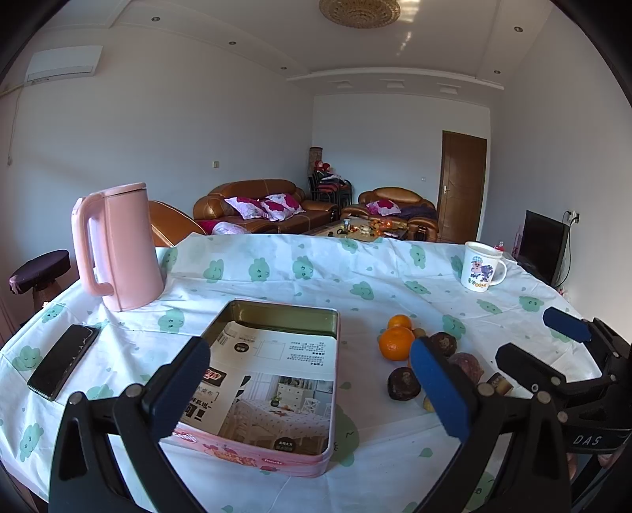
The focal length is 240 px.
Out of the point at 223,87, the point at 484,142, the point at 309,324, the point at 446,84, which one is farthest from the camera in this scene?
the point at 484,142

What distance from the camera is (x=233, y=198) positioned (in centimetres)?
261.8

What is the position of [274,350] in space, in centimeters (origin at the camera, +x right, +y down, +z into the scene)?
(-4.4, 10.3, 29.6)

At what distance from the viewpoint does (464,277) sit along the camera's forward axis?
0.491m

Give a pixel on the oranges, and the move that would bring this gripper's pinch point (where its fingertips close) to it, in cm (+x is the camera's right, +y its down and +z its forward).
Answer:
(396,343), offset (10.5, 5.5, 13.9)

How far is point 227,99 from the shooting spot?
2.507m

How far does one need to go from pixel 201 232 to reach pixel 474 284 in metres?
1.277

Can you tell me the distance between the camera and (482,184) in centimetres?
337.8

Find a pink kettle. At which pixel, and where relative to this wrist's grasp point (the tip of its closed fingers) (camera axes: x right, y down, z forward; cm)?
(119, 247), offset (-32.1, -7.3, 18.3)

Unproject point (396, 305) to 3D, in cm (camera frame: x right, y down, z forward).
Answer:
(15.5, 6.3, 41.0)

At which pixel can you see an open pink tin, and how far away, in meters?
[273,379], 0.248 meters

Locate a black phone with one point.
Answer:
(63,361)

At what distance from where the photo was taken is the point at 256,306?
0.323 metres

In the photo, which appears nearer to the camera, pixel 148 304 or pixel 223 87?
pixel 148 304

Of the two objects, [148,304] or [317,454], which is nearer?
[317,454]

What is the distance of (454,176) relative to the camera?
359.3cm

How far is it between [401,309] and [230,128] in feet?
10.826

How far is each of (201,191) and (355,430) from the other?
3001mm

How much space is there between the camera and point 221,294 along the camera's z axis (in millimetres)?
403

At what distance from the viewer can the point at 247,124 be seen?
2.969 m

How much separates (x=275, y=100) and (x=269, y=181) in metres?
1.510
